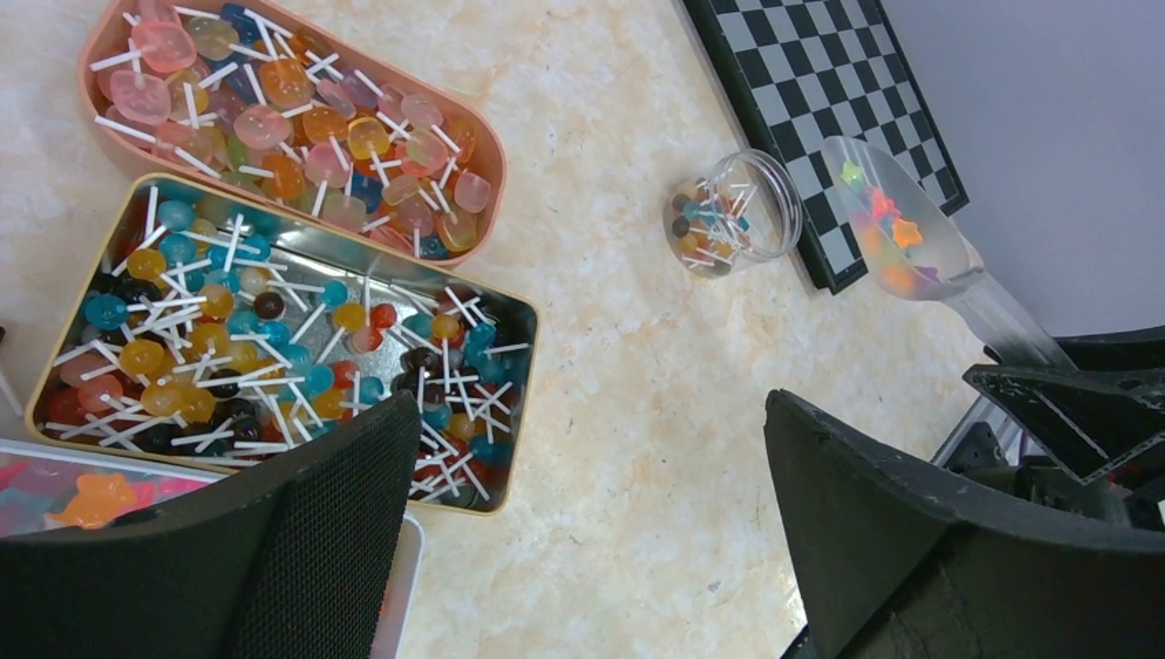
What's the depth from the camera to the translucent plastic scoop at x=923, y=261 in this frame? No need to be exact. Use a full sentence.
Along the camera's viewing axis, the translucent plastic scoop at x=923, y=261 is 35 cm out.
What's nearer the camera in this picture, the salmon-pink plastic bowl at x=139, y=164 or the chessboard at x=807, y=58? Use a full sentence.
In the depth comparison of the salmon-pink plastic bowl at x=139, y=164 and the chessboard at x=807, y=58, the closer one is the salmon-pink plastic bowl.
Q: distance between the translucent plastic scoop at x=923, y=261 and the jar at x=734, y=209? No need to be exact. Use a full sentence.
The actual distance between the translucent plastic scoop at x=923, y=261 and the jar at x=734, y=209 is close to 15 cm.
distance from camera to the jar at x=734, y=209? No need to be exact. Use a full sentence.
Seen from the camera, the jar at x=734, y=209 lies at a depth of 46 cm.
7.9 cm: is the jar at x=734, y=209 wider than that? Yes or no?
Yes
